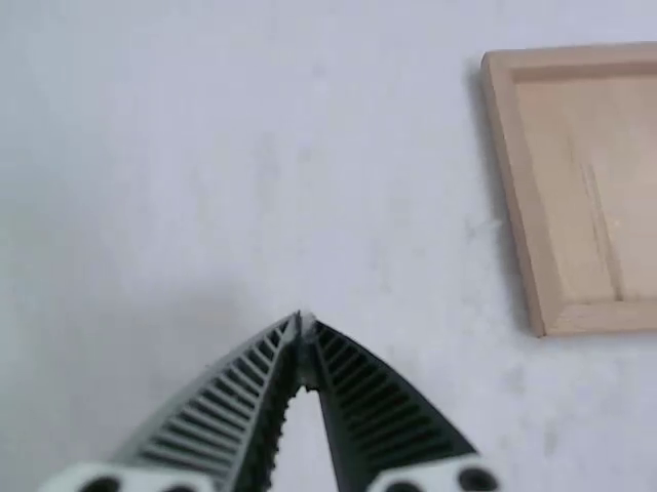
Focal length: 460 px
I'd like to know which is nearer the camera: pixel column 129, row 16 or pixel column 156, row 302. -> Between pixel column 129, row 16 and pixel column 156, row 302, the one that comes first in depth is pixel column 156, row 302.
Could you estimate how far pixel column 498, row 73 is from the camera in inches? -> From where the picture was taken, pixel column 498, row 73 is about 6.9in away.
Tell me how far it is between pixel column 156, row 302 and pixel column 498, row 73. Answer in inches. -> The estimated distance from pixel column 498, row 73 to pixel column 156, row 302 is 6.0in.
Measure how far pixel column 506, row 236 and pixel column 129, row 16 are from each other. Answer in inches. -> The straight-line distance between pixel column 506, row 236 and pixel column 129, row 16 is 7.1in.
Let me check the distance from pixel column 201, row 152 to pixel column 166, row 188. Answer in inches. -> The 3D distance between pixel column 201, row 152 and pixel column 166, row 188 comes to 0.8in.
